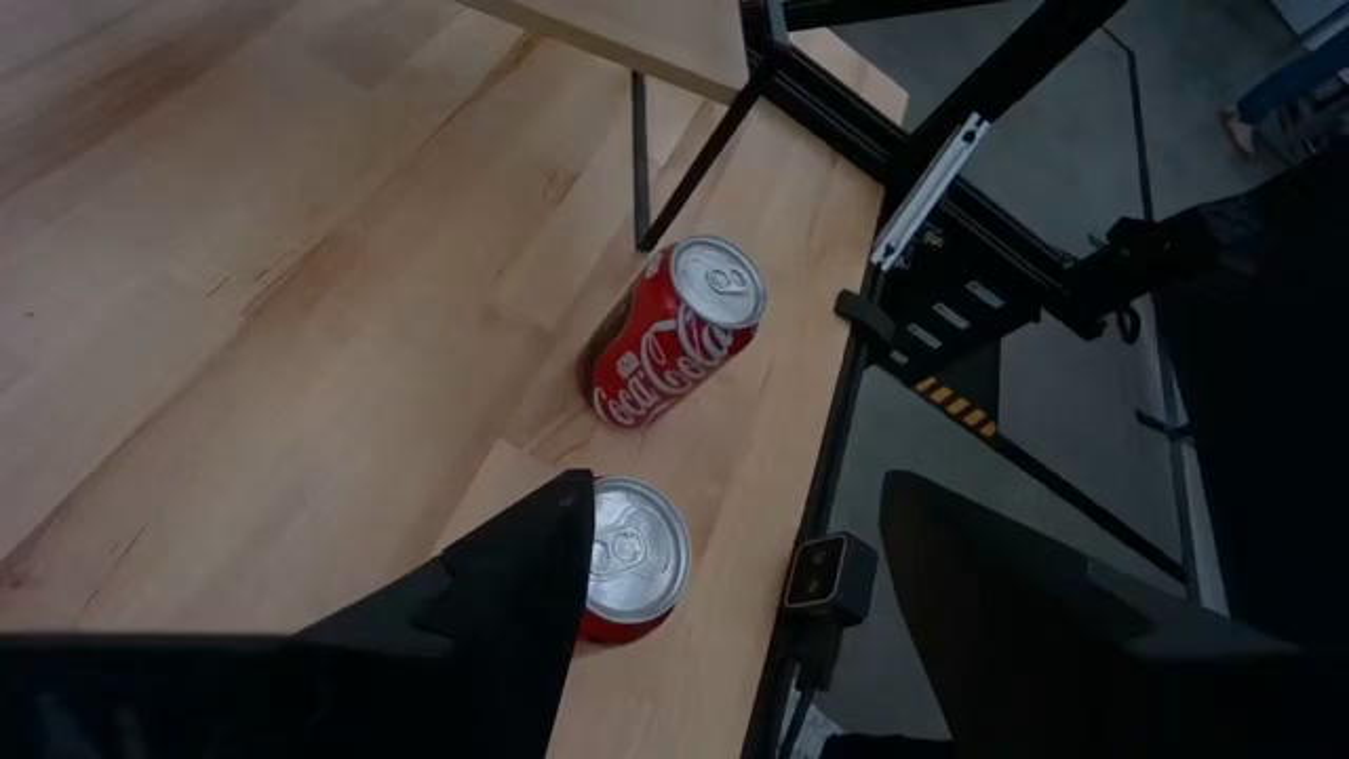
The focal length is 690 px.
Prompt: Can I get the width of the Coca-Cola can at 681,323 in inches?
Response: 2.3

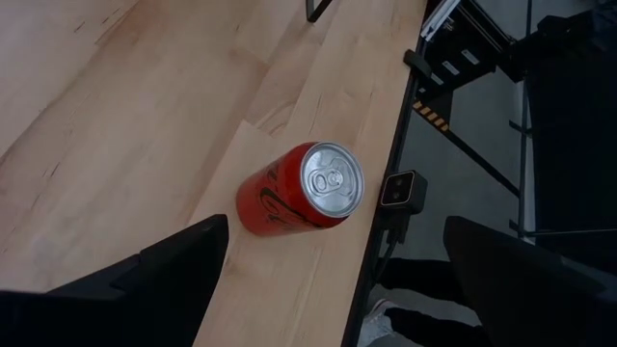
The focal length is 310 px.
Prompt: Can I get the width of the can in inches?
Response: 2.3

